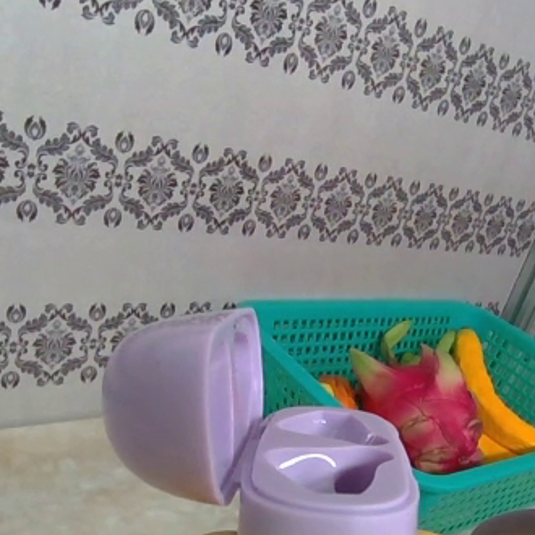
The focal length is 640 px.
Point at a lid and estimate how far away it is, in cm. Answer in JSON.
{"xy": [184, 383], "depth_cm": 7.8}
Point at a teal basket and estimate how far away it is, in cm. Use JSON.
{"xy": [310, 336], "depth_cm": 62.2}
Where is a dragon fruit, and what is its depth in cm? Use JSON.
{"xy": [420, 396], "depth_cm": 53.8}
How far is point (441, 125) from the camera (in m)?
0.611
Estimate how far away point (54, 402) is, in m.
0.511
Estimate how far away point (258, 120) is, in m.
0.497
